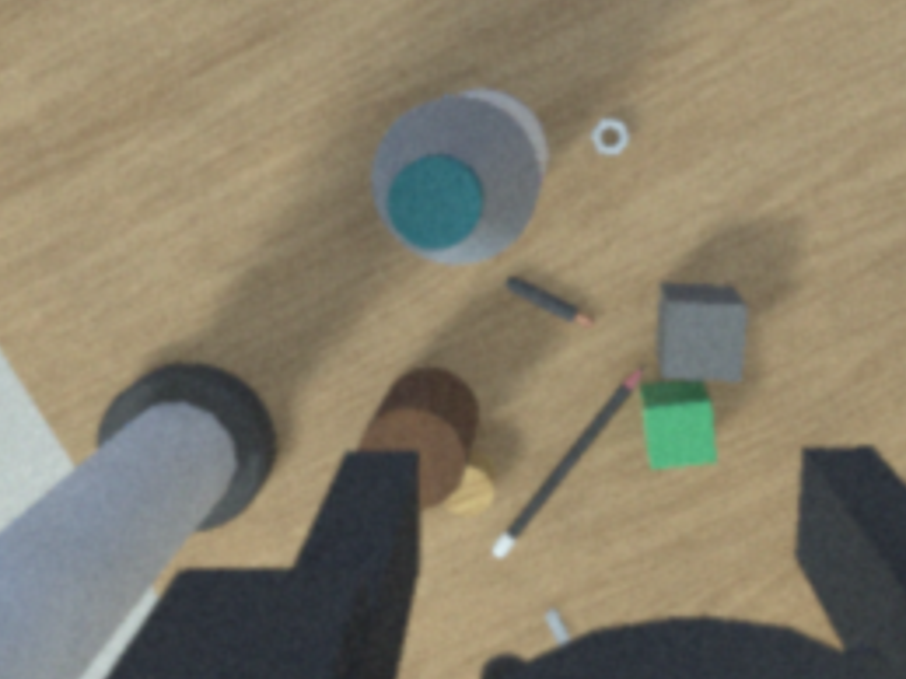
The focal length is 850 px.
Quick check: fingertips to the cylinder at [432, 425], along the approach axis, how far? 0.233 meters more.
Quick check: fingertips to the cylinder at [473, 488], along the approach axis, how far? 0.268 meters more.
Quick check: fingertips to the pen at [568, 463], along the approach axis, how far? 0.279 meters more.
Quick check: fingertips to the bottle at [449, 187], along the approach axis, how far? 0.126 meters more.
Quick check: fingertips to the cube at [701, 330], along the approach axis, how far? 0.246 meters more.
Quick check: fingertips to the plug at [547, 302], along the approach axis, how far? 0.279 meters more.
